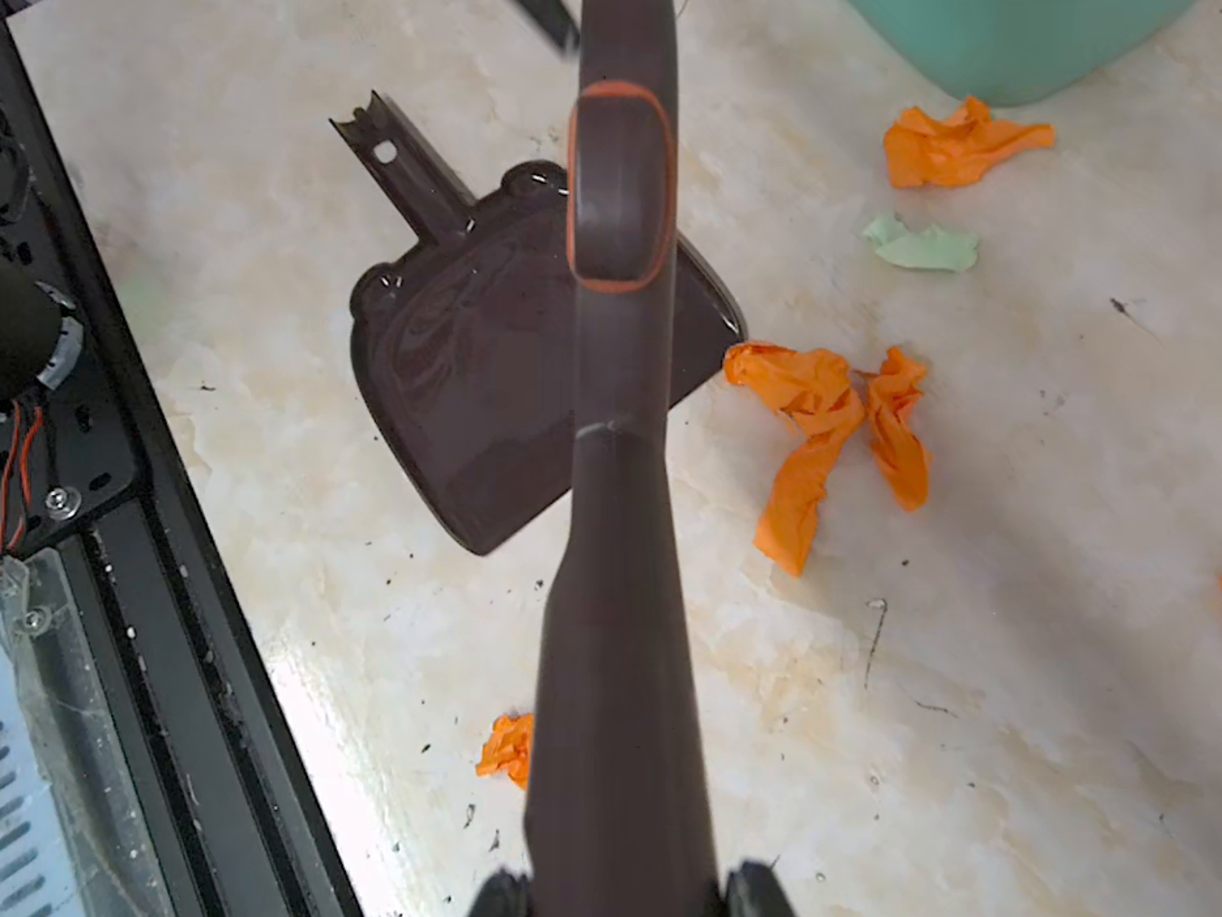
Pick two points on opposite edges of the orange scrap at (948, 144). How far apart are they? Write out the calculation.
Actual span ≈ 8.2 cm
Edges: (885, 154), (1053, 130)
Span in the image = √((1053 − 885)² + (154 − 130)²) = 170 px
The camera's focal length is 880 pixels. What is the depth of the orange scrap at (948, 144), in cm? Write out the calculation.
Depth = focal length × actual span ÷ span in the image = 880 × 8.2 ÷ 170 = 42.4 cm
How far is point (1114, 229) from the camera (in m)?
0.429
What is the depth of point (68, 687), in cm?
38.2
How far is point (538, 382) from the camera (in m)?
0.420
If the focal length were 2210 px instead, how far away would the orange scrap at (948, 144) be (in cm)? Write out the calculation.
Depth = focal length × actual span ÷ span in the image = 2210 × 8.2 ÷ 170 = 106.6 cm
